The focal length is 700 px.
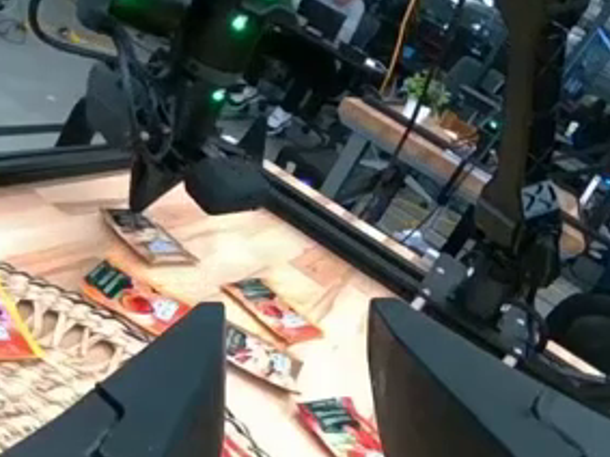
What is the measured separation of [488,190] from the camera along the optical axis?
718 mm

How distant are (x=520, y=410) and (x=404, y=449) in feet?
0.08

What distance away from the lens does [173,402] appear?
0.07 metres

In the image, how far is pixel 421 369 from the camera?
85 mm

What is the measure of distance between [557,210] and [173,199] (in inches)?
14.77

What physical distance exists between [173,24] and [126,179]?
22.4cm

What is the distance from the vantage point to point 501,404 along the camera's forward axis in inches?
2.88

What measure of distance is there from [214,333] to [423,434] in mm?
29

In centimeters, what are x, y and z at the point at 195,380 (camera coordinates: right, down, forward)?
(-1.2, 1.7, 7.7)

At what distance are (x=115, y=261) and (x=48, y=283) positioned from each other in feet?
0.26

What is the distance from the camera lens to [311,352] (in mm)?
546

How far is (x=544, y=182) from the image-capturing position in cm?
69.5

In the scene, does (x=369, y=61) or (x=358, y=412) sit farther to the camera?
(x=369, y=61)

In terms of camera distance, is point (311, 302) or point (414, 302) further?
point (414, 302)

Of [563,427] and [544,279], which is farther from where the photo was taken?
[544,279]

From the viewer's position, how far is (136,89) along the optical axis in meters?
0.49

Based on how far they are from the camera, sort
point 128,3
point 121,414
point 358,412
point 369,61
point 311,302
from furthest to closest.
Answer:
point 369,61 > point 311,302 > point 358,412 > point 128,3 > point 121,414

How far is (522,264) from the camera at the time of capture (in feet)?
2.39

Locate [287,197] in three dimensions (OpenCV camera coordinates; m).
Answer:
(-0.023, -0.038, 0.835)

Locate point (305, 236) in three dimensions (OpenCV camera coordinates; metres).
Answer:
(-0.002, 0.008, 0.791)

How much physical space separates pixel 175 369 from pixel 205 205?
43.6 cm

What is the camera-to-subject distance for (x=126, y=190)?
63.7 centimetres

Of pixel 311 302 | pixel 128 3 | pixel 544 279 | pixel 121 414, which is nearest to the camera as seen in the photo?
pixel 121 414
